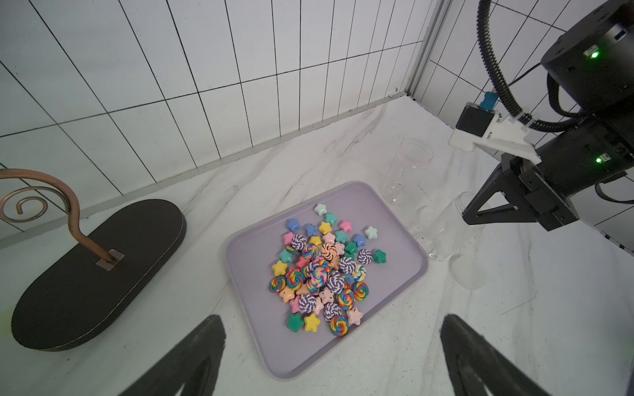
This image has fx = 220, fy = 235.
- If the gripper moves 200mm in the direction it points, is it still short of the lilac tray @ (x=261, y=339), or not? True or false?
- False.
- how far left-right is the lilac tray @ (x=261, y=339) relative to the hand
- Left by 3.5in.
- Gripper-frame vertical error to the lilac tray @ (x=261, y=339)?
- Down by 8.1in.
